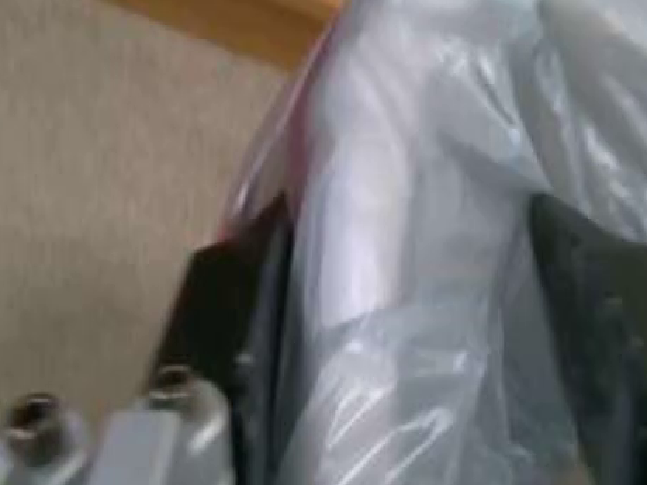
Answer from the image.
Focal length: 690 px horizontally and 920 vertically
The surface at (235, 110) is at a depth of 45.1 centimetres.
Between the surface at (72, 229) and the surface at (529, 28), the one that lies farther from the camera is the surface at (72, 229).
From the lens, the surface at (241, 35) is about 46.0 centimetres away.
